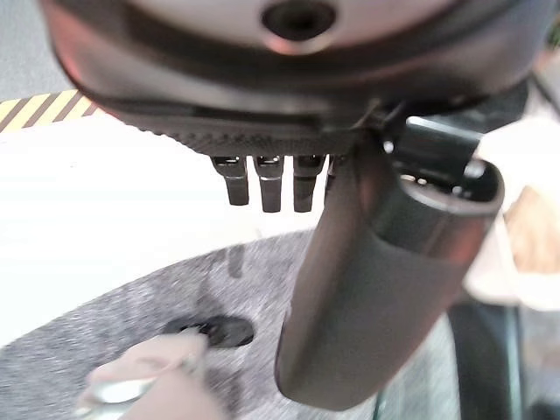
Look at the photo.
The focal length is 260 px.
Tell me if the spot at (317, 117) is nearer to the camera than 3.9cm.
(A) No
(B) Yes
A
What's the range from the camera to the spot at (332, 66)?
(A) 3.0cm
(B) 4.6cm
B
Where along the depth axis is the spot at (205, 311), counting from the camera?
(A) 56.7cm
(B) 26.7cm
A
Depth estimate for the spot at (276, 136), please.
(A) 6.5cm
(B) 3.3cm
A
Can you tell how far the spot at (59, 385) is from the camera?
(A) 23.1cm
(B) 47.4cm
B
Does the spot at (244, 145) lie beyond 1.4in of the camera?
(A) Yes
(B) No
A
